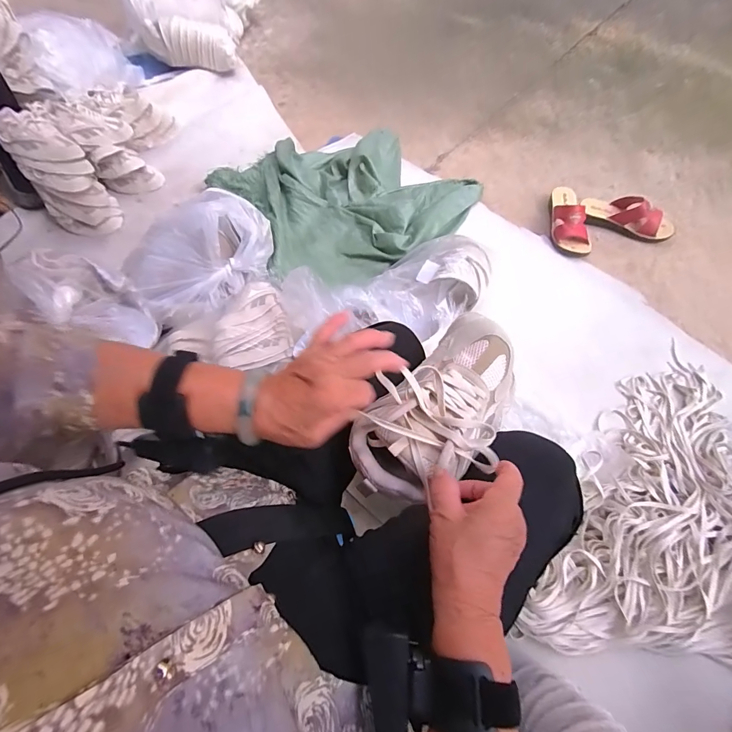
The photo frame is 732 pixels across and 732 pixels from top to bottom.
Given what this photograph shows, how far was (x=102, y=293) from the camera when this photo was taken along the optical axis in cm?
80.2

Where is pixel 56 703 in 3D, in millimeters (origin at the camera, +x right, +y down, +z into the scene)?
(-113, 124, 138)

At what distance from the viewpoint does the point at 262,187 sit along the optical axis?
1133 millimetres

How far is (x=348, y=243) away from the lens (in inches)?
41.47

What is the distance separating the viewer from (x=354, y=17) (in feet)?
5.141

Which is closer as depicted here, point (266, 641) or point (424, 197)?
point (266, 641)

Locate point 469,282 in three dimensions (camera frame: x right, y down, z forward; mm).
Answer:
(227, -183, 831)

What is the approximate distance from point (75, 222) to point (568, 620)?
63.75 inches

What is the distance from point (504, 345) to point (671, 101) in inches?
57.46

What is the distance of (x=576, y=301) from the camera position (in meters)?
0.941

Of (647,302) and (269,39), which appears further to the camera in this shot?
(269,39)

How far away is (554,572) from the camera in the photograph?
2.118ft

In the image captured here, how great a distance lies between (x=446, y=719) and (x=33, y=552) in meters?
0.236

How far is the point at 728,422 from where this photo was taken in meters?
0.772

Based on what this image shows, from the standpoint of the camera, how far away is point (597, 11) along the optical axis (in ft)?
4.971

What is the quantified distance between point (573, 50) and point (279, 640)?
2008mm

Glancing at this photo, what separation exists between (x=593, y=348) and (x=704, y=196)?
636 mm

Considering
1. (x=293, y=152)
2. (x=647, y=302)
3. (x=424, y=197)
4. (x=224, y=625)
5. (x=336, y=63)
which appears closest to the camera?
(x=224, y=625)

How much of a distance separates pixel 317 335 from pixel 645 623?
2.389ft

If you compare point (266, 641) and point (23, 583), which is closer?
point (23, 583)

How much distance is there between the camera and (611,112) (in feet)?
3.980

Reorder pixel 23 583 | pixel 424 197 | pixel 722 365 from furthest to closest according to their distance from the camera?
pixel 424 197 → pixel 722 365 → pixel 23 583

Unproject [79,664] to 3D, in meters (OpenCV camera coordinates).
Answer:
(-0.112, 0.117, 0.147)
